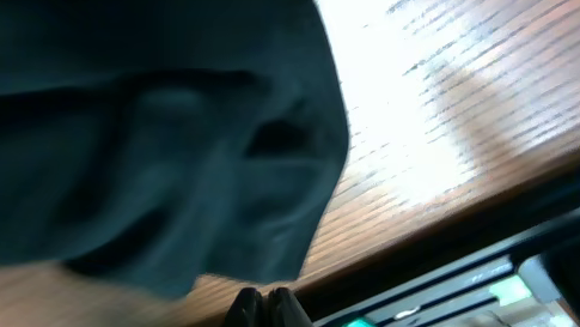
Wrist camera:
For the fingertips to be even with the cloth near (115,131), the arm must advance 6.0 centimeters.
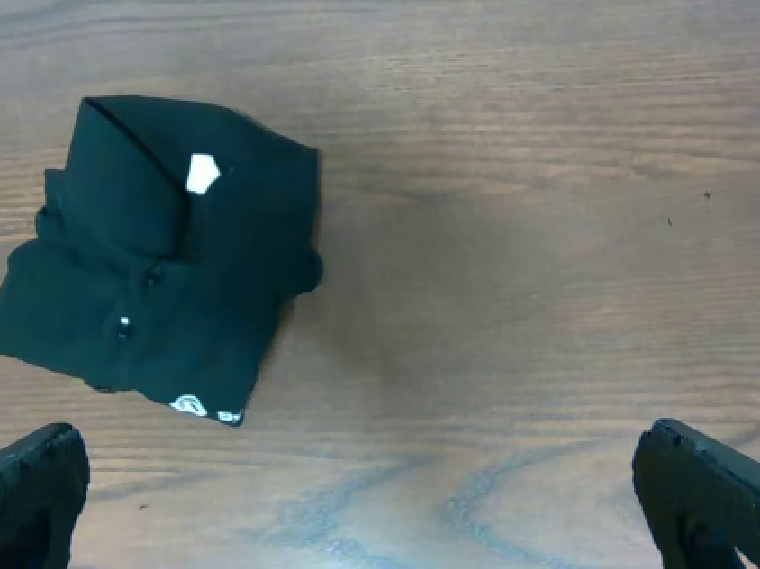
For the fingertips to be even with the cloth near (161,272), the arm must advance 25.4 centimeters.
